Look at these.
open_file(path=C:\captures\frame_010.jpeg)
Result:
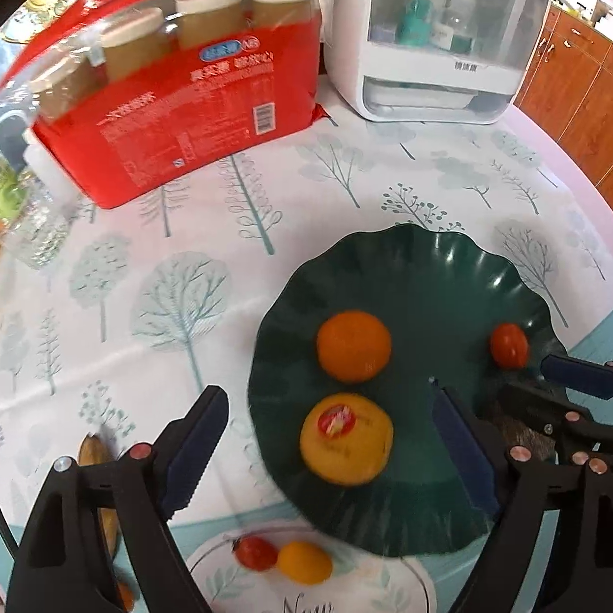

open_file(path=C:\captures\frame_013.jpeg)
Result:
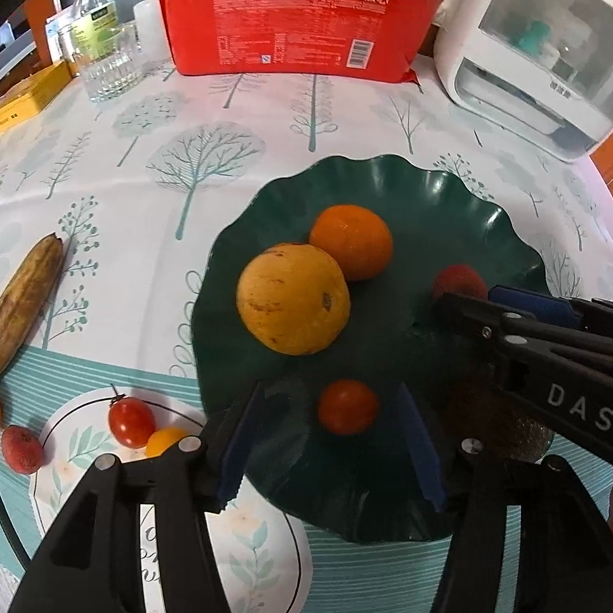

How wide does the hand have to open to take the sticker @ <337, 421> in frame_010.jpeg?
2 cm.

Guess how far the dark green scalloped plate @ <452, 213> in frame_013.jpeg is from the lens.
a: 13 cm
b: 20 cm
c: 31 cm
b: 20 cm

